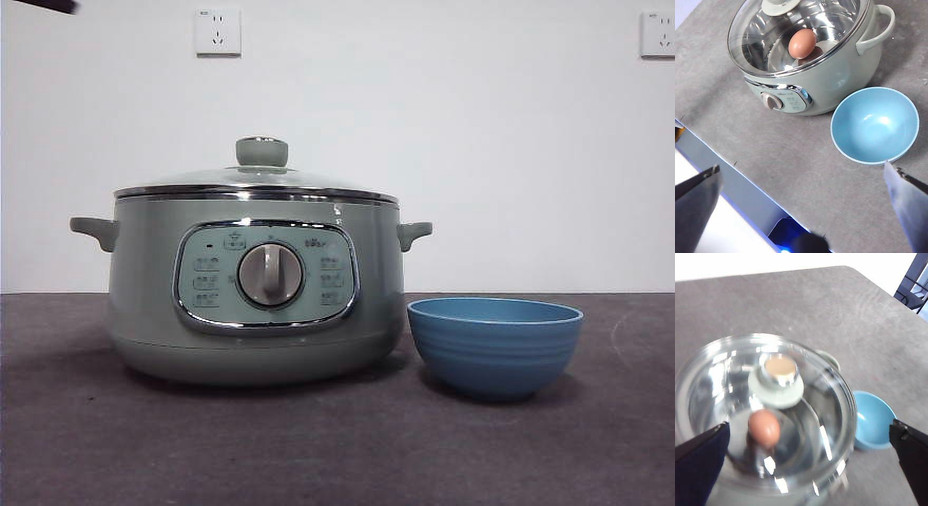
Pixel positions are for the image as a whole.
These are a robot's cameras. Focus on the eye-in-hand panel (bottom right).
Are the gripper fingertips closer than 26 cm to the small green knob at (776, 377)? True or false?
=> true
